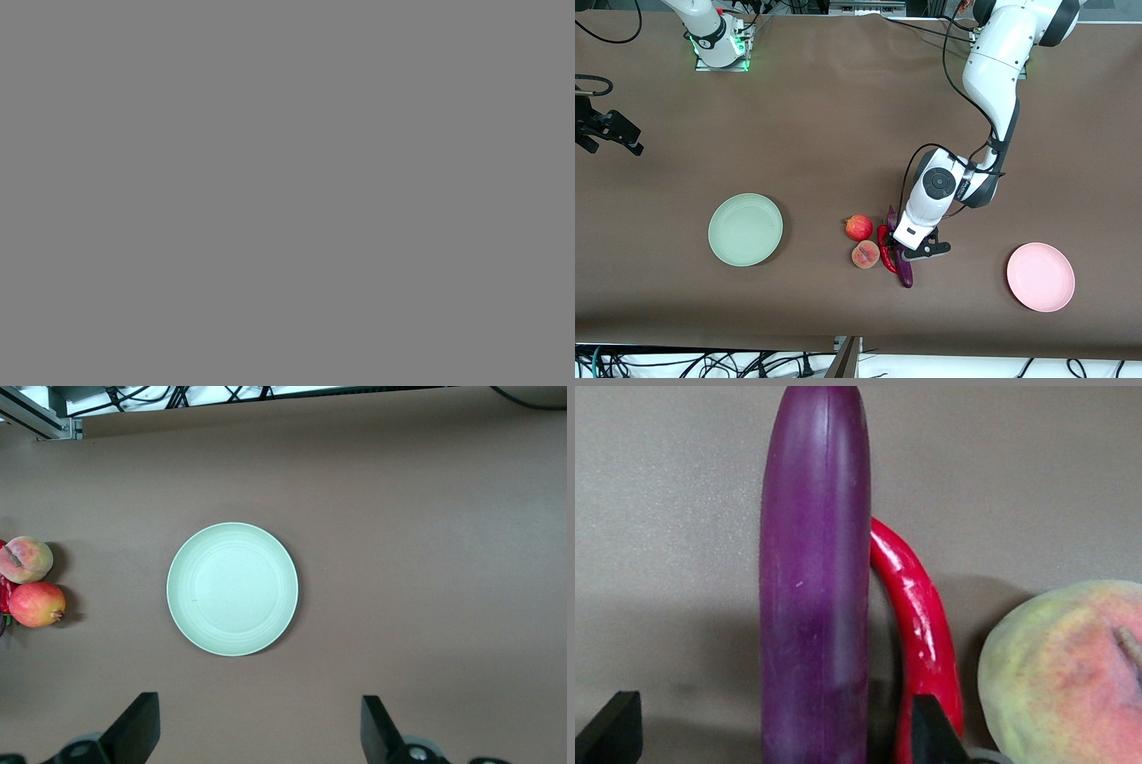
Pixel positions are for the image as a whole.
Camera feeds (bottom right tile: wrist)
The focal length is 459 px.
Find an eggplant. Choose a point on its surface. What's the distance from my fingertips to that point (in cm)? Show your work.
Where the fingertips would meet: at (777, 702), depth: about 16.4 cm
Eggplant: at (814, 596), depth: about 15.5 cm
Forward = object depth - fingertip depth = 15.5 - 16.4 = -0.9 cm
Right of the fingertips: about 1.3 cm
Down from the fingertips: about -3.9 cm
Straight-line distance = sqrt(forward^2 + right^2 + down^2) = sqrt((-0.9)^2 + 1.3^2 + (-3.9)^2) = 4.2 cm
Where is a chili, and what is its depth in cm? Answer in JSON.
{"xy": [913, 606], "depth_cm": 18.1}
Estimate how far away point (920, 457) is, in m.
0.21
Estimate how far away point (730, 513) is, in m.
0.19
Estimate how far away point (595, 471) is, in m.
0.18
